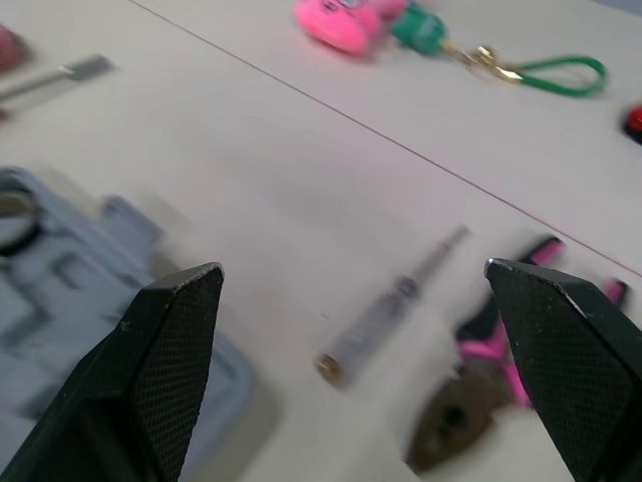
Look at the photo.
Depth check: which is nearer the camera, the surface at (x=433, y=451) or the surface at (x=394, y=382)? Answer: the surface at (x=433, y=451)
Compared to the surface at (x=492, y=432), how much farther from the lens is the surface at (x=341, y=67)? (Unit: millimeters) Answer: ~176 mm
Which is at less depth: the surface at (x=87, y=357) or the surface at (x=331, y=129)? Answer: the surface at (x=87, y=357)
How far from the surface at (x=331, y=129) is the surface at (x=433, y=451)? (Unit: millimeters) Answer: ~222 mm
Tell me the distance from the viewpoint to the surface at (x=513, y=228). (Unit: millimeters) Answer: ~251 mm
